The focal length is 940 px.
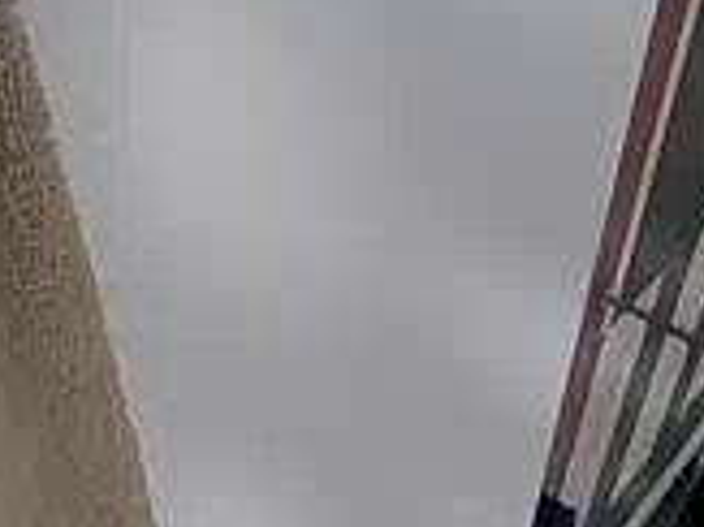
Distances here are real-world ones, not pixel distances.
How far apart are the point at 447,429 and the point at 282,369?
0.677 feet

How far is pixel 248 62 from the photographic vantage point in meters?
0.273

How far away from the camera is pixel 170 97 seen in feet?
0.831

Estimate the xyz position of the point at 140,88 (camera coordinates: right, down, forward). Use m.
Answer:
(-0.056, -0.046, 0.243)

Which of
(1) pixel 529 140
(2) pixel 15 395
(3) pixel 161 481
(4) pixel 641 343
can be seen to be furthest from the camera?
(4) pixel 641 343

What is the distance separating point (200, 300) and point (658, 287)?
14.331ft

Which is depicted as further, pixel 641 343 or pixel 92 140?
pixel 641 343

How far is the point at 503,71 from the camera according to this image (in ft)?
1.326

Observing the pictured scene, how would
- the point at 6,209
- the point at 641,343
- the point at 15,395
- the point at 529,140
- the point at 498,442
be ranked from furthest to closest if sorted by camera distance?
1. the point at 641,343
2. the point at 498,442
3. the point at 529,140
4. the point at 15,395
5. the point at 6,209

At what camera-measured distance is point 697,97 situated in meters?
3.607

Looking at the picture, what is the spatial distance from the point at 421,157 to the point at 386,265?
49mm

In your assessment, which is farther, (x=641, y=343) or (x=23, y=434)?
(x=641, y=343)

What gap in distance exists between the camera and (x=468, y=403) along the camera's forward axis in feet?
1.837

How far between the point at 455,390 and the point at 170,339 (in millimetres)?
263

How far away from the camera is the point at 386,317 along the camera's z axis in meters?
0.422

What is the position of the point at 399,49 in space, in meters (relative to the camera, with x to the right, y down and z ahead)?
(0.016, -0.076, 0.334)

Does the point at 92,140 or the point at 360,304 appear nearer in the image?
the point at 92,140

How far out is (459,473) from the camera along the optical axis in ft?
1.979

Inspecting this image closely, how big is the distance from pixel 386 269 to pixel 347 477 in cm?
12.3

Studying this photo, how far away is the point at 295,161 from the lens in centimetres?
31.4

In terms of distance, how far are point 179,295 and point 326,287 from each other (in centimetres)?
8.3

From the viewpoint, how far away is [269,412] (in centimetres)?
37.4

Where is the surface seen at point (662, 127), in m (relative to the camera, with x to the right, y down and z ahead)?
(1.086, -0.482, 3.407)
